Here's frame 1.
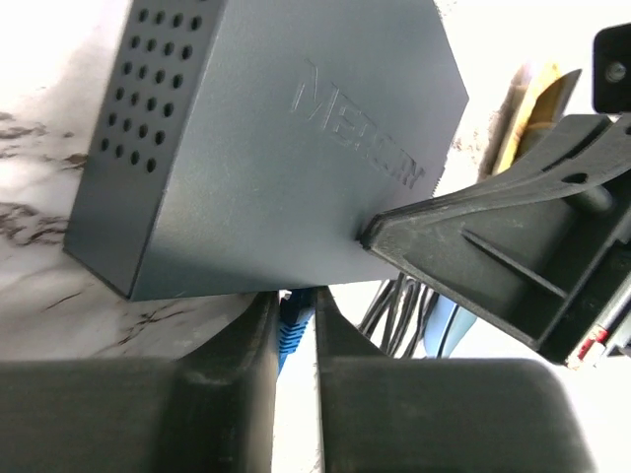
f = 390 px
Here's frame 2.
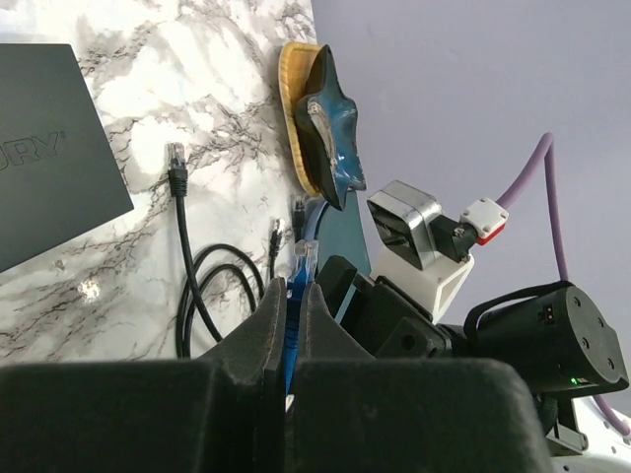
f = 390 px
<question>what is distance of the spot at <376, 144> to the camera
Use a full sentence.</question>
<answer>The z-distance from the camera to the spot at <376, 144> is 66.8 cm.</answer>
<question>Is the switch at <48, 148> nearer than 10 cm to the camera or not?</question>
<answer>no</answer>
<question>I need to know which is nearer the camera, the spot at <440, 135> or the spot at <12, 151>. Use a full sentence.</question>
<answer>The spot at <440, 135> and the spot at <12, 151> differ in depth, and the closer of them is the spot at <12, 151>.</answer>
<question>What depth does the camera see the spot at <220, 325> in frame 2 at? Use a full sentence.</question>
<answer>As far as I can tell, the spot at <220, 325> in frame 2 is 36.5 cm from the camera.</answer>
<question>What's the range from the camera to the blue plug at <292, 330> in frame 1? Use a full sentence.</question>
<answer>The estimated depth of the blue plug at <292, 330> in frame 1 from the camera is 13.3 cm.</answer>
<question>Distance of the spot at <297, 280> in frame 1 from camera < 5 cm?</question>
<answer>no</answer>
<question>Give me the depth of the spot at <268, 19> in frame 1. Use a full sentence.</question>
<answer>The distance from the camera to the spot at <268, 19> in frame 1 comes out to 6.8 cm.</answer>
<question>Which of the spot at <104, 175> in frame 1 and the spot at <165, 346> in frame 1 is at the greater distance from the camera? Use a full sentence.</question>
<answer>Of the spot at <104, 175> in frame 1 and the spot at <165, 346> in frame 1, the one with the larger depth is the spot at <165, 346> in frame 1.</answer>
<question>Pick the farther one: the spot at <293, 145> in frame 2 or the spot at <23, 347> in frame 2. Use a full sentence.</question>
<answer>When the spot at <293, 145> in frame 2 and the spot at <23, 347> in frame 2 are compared by camera distance, the farther is the spot at <293, 145> in frame 2.</answer>
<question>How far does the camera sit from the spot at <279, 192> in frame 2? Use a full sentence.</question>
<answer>The distance between the lens and the spot at <279, 192> in frame 2 is 47.7 cm.</answer>
